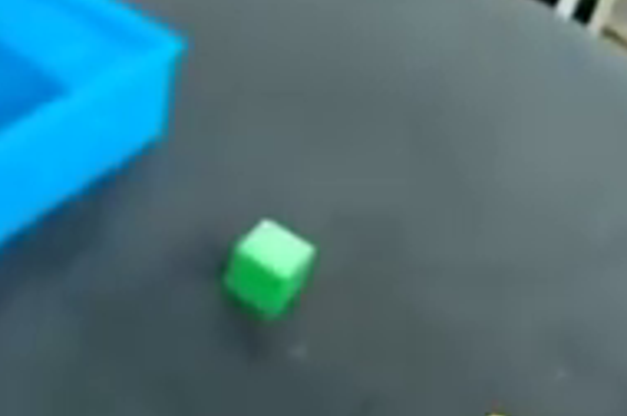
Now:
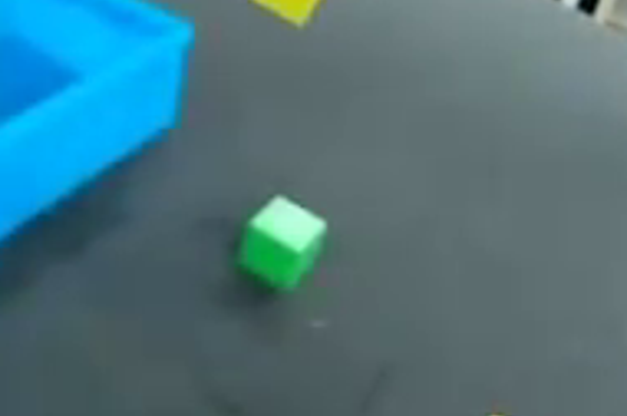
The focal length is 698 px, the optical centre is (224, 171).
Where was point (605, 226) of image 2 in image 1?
[597, 249]
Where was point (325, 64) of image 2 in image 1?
[316, 77]
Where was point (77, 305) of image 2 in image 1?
[58, 325]
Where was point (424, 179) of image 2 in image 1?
[414, 199]
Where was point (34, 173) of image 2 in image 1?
[17, 188]
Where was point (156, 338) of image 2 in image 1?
[138, 362]
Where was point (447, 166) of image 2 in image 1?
[438, 185]
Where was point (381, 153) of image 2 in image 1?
[372, 170]
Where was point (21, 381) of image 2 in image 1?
out of view
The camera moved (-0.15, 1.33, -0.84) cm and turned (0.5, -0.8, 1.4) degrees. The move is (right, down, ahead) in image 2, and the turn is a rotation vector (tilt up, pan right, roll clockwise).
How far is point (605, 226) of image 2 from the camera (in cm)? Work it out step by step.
In image 1: (597, 249)
Lens distortion: too large to triangulate
Estimated depth ≈ 43.7 cm
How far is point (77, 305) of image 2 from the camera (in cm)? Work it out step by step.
In image 1: (58, 325)
Lens distortion: too large to triangulate
Estimated depth ≈ 32.6 cm
